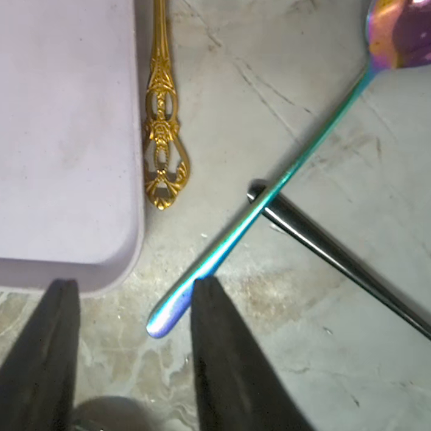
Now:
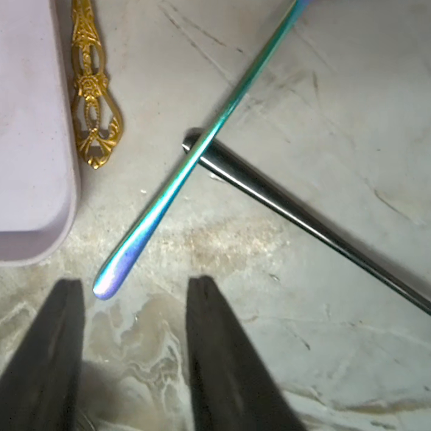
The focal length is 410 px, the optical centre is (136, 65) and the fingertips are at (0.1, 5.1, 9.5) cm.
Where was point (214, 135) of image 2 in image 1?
[279, 188]
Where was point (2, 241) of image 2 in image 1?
[60, 271]
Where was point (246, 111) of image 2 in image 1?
[310, 168]
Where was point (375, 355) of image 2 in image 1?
[424, 418]
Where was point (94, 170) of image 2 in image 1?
[158, 210]
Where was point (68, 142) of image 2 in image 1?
[137, 181]
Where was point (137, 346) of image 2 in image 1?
[185, 388]
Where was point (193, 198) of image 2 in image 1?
[253, 246]
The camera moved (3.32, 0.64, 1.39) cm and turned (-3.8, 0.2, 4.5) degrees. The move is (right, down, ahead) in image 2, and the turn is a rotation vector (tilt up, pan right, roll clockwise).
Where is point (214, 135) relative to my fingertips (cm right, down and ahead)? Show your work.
Match in image 1: (279, 188)
Lens distortion: small
Corrected for the turn = (279, 188) rotated by (3.8, -0.2, -4.5) degrees = (283, 148)
Parallax in x = 283 − 214 = 69 px
Pixels from centre = 283 − 136 = 147 px
Depth = (focal length × move right − pixels from centre × move ahead) / parallax = (410 × 3.32 − 147 × 1.39) / 69 = (1361.2 − 204.33) / 69 = 1156.87 / 69 = 16.8 cm
Right of the camera ≈ 3.2 cm
Down from the camera ≈ 2.7 cm
From the fingertips = (right, down, depth) − fingertips = (3.2, 2.7, 16.8) − (0.1, 5.1, 9.5) = (3.1, -2.4, 7.3) cm
Would the fingertips close on that exact spot? no
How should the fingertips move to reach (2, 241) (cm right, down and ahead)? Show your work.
Match in image 1: (60, 271)
Lens distortion: small
Corrected for the turn = (60, 271) rotated by (3.8, -0.2, -4.5) degrees = (76, 243)
Parallax in x = 76 − 2 = 74 px
Pixels from centre = 76 − 136 = -60 px
Depth = (focal length × move right − pixels from centre × move ahead) / parallax = (410 × 3.32 − (-60) × 1.39) / 74 = (1361.2 − (-83.4)) / 74 = 1444.6 / 74 = 19.5 cm
Right of the camera ≈ -6.4 cm
Down from the camera ≈ 7.8 cm
From the fingertips = (right, down, depth) − fingertips = (-6.4, 7.8, 19.5) − (0.1, 5.1, 9.5) = (-6.5, 2.7, 10.0) cm
Would the fingertips close on that exact spot? no
